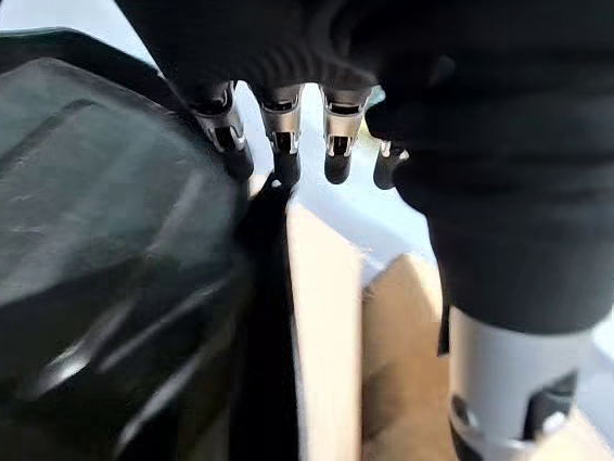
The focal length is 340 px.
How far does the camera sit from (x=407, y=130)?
0.199 ft

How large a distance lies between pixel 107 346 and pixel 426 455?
11.8 centimetres

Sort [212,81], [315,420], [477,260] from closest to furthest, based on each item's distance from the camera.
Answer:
[477,260] → [212,81] → [315,420]

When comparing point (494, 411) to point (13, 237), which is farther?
point (13, 237)

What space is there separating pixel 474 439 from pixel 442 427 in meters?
0.045

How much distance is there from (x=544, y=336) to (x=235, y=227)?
0.455ft

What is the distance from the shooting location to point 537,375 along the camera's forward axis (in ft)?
0.217

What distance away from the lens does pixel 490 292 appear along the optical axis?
63 millimetres

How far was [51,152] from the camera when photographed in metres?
0.165

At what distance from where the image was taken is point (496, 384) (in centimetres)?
7.1

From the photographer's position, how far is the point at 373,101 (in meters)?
0.138

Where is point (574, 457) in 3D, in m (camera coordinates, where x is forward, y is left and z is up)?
(0.107, -0.089, -0.075)

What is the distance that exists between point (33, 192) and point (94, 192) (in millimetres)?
22

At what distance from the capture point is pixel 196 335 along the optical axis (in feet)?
0.414

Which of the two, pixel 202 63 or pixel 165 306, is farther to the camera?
pixel 165 306

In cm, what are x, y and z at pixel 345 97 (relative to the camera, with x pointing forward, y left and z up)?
(13.4, -1.5, 5.1)

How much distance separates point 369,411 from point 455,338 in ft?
0.310

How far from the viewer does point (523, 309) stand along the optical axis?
0.061 metres

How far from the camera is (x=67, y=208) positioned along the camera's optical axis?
0.147 m

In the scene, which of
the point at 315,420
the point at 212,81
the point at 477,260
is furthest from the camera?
the point at 315,420

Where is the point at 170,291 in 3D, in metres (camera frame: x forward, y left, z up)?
(0.138, 0.056, -0.025)

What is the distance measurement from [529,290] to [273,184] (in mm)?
157

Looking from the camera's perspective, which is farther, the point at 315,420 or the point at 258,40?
the point at 315,420
